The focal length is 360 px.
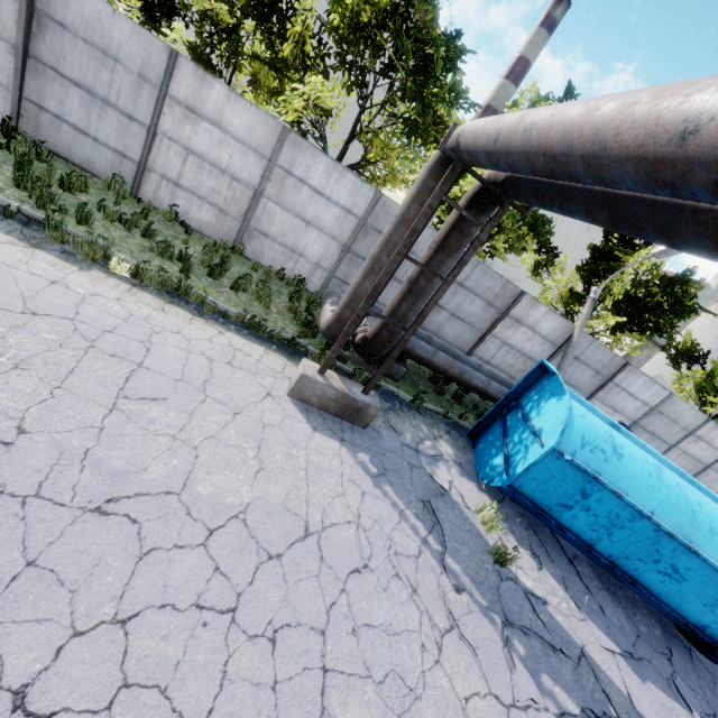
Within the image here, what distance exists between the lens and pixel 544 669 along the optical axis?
201 inches

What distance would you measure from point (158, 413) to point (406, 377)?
710 centimetres

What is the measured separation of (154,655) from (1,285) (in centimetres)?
538

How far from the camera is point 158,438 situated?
465 cm

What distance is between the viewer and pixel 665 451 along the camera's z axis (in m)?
16.6

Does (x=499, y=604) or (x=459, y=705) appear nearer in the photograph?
(x=459, y=705)

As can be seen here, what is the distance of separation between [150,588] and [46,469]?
1.64 meters

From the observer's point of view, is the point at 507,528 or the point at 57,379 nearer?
the point at 57,379

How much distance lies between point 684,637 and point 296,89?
59.6 feet

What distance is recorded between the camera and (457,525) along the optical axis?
6.47 meters

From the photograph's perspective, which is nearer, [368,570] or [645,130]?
[645,130]

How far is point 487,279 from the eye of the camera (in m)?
11.7

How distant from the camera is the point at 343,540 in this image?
4980mm

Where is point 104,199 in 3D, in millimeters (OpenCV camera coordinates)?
(-5823, -3663, 8227)

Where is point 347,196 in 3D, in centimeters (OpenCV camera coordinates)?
(-34, -466, 1032)

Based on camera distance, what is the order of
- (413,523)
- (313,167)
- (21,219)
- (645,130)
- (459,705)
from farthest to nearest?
1. (313,167)
2. (21,219)
3. (413,523)
4. (459,705)
5. (645,130)

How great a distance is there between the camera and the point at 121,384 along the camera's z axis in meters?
4.98

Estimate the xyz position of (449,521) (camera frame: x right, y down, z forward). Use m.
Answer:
(1.62, 2.90, 6.43)

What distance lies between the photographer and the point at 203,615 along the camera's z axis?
3441 mm

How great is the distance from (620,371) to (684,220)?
555 inches

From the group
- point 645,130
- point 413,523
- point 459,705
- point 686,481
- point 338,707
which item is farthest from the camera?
point 686,481

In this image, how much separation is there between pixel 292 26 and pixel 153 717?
14438mm

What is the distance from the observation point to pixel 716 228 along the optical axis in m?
2.32
